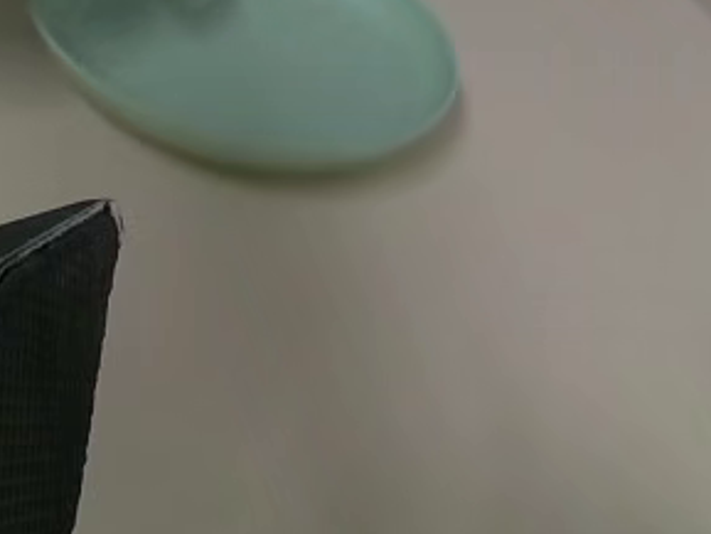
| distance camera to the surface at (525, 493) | 31 cm |
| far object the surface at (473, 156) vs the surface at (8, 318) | the surface at (473, 156) |
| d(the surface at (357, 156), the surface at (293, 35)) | 9 cm |
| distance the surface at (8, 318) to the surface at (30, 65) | 34 cm |
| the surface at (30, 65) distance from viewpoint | 38 cm |
